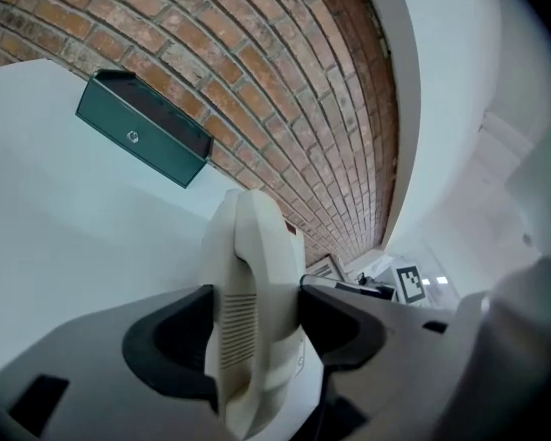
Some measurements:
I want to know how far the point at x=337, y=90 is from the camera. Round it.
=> It's about 36 cm away.
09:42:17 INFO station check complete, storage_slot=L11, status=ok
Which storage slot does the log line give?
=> L11
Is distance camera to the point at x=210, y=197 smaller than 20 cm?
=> no
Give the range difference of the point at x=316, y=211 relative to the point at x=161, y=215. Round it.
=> Around 64 cm deeper.
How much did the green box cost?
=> Can't tell from the photo
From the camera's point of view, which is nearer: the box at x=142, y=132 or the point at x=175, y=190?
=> Closer: the box at x=142, y=132
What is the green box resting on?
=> A white tabletop
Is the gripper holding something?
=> Yes, there is a cream-coloured object between its fingers.
